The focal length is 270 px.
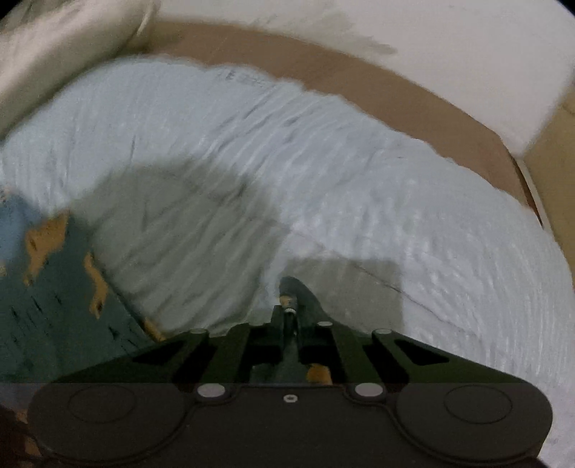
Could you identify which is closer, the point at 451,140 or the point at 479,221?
the point at 479,221

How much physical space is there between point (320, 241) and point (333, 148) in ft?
0.520

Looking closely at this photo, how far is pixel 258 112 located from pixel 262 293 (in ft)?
0.951

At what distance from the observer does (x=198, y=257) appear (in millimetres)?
220

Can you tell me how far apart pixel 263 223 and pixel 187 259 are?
0.079 m

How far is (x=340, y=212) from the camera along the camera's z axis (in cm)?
27.7

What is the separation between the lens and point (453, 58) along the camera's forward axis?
71.5 cm

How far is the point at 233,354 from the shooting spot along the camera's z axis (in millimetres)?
75

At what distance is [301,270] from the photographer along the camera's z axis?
23.1 cm

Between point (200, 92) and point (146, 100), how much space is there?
0.321 feet

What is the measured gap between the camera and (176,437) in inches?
1.40

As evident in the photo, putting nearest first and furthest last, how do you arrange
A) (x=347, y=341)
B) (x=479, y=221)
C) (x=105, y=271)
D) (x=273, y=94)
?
(x=347, y=341)
(x=105, y=271)
(x=479, y=221)
(x=273, y=94)

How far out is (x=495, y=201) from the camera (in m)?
0.372

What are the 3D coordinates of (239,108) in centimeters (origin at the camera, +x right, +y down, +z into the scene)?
(-8.0, -22.2, 36.6)

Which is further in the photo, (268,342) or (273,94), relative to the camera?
(273,94)

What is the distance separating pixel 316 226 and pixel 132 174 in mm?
218

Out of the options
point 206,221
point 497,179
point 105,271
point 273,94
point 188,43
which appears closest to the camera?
point 105,271

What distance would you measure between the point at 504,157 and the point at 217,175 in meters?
1.036

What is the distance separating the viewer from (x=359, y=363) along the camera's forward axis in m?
0.070

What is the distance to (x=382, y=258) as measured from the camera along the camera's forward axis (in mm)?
256

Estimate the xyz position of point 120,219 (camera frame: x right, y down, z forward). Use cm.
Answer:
(-16.7, -3.2, 22.3)

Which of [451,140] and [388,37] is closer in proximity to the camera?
[451,140]

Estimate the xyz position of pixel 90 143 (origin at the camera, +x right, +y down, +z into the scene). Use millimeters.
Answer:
(-288, -156, 279)
